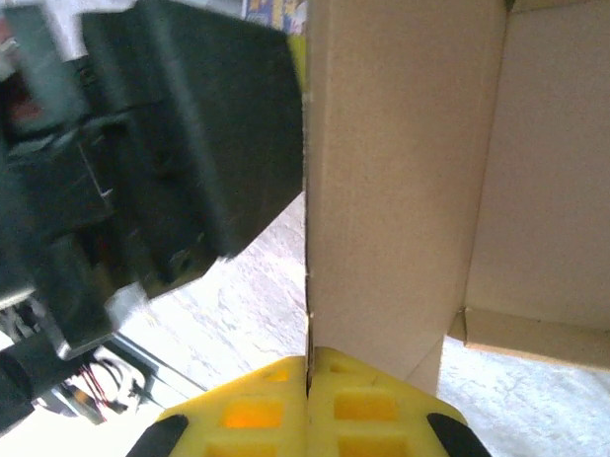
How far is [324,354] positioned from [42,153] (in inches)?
2.73

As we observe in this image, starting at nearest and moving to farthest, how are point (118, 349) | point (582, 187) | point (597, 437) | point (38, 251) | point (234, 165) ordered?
point (38, 251), point (234, 165), point (582, 187), point (597, 437), point (118, 349)

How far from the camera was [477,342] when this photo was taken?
236mm

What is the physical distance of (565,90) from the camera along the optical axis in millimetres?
214

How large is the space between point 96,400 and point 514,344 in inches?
16.34

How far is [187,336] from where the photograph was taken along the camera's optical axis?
359 mm

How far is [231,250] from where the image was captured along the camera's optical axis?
93 mm

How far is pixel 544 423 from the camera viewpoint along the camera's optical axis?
10.81 inches

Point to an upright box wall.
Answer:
(400, 178)

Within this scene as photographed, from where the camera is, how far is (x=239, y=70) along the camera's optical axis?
88 mm

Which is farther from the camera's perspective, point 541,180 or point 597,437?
point 597,437

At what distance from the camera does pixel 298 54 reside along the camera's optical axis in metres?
0.097

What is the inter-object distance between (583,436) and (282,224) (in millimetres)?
260

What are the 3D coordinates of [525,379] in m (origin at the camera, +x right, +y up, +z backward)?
(0.156, -0.107, -0.272)

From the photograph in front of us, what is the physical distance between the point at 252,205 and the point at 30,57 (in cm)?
5.4

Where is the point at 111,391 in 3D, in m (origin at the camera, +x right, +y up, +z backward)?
(-0.204, -0.171, -0.401)

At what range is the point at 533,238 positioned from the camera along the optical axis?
24.1 centimetres

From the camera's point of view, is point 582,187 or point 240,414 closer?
point 240,414
